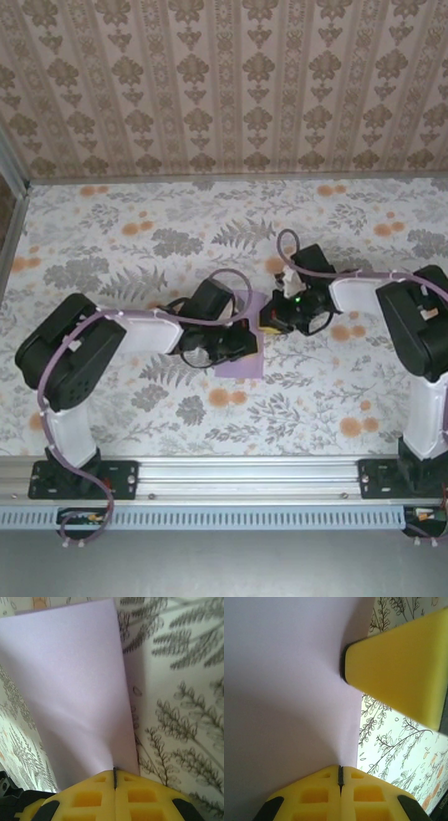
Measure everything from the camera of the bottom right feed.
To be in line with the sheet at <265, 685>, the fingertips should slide 2.4 cm left.
